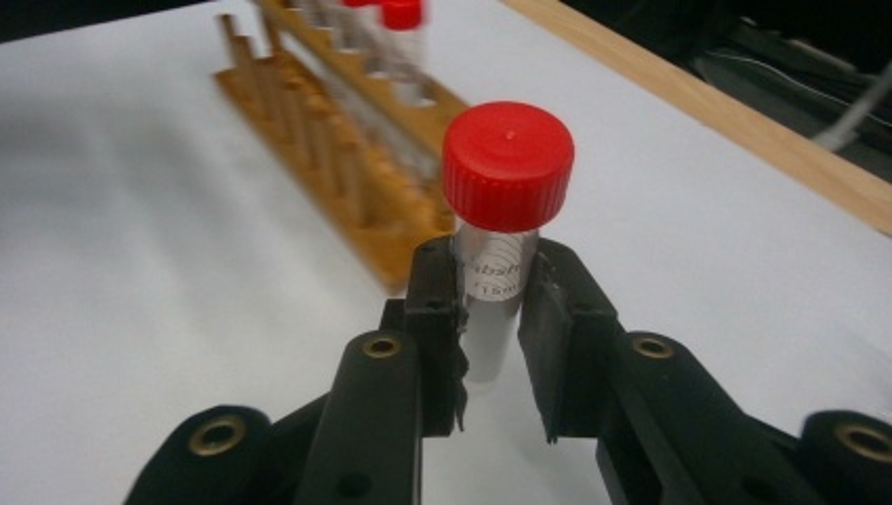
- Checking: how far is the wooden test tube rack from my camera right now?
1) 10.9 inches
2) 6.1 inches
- 1
